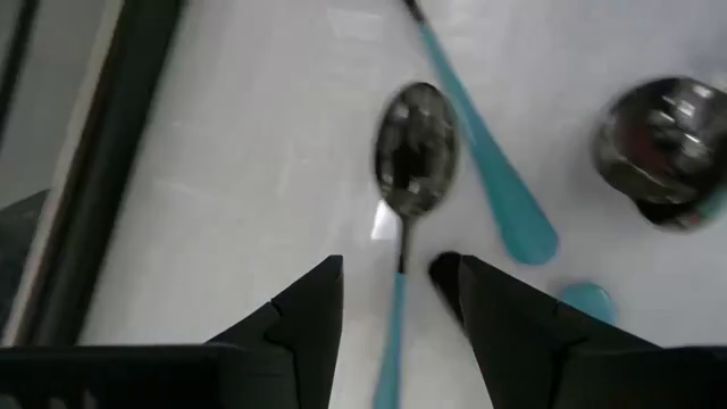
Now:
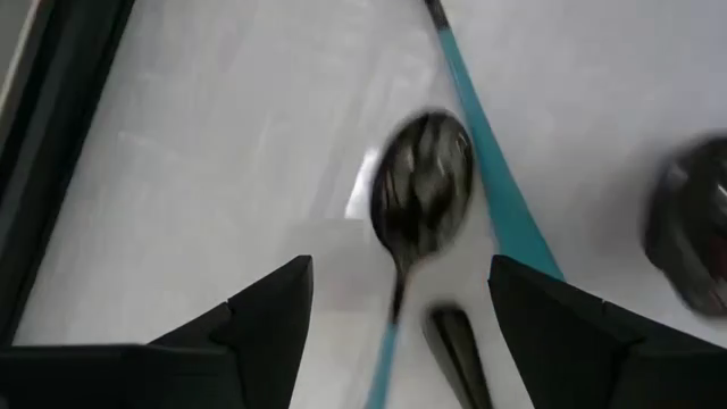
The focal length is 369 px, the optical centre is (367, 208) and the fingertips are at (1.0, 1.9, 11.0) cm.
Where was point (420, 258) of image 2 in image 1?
[420, 211]
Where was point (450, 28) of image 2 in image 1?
[428, 22]
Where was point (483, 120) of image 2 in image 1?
[464, 97]
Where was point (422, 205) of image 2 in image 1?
[414, 159]
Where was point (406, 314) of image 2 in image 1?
[412, 263]
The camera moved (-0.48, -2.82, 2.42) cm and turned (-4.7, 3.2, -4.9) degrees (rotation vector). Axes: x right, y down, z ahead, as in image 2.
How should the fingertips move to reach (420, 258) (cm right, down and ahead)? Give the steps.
Match in image 1: (420, 211)
Lens distortion: small
Without the rotation = (420, 211) rotated by (4.7, -3.2, 4.9) degrees = (400, 184)
Disparity in y = 184 - 258 = -74 px
Pixels from centre = 184 - 208 = -24 px
Depth = (focal length · move down - pixels from centre · move ahead) / disparity = (369 · (-2.82) - (-24) · 2.42) / (-74) = (-1040.58 - (-58.08)) / (-74) = -982.5 / (-74) = 13.3 cm
Right of the camera = (x - centre x) · depth / focal length = (420 - 367) · 13.3 / 369 = 1.9 cm
Down from the camera = (y - centre y) · depth / focal length = (258 - 208) · 13.3 / 369 = 1.8 cm
From the fingertips = (right, down, depth) - fingertips = (1.9, 1.8, 13.3) - (1.0, 1.9, 11.0) = (0.9, -0.1, 2.3) cm
Between the fingers? no
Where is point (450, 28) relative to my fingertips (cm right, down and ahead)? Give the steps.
Match in image 1: (428, 22)
Lens distortion: small
Without the rotation = (428, 22) rotated by (4.7, -3.2, 4.9) degrees = (427, -10)
Disparity in y = -10 - 28 = -38 px
Pixels from centre = -10 - 208 = -218 px
Depth = (focal length · move down - pixels from centre · move ahead) / disparity = (369 · (-2.82) - (-218) · 2.42) / (-38) = (-1040.58 - (-527.56)) / (-38) = -513.02 / (-38) = 13.5 cm
Right of the camera = (x - centre x) · depth / focal length = (450 - 367) · 13.5 / 369 = 3.0 cm
Down from the camera = (y - centre y) · depth / focal length = (28 - 208) · 13.5 / 369 = -6.6 cm
From the fingertips = (right, down, depth) - fingertips = (3.0, -6.6, 13.5) - (1.0, 1.9, 11.0) = (2.0, -8.5, 2.5) cm
Between the fingers? no
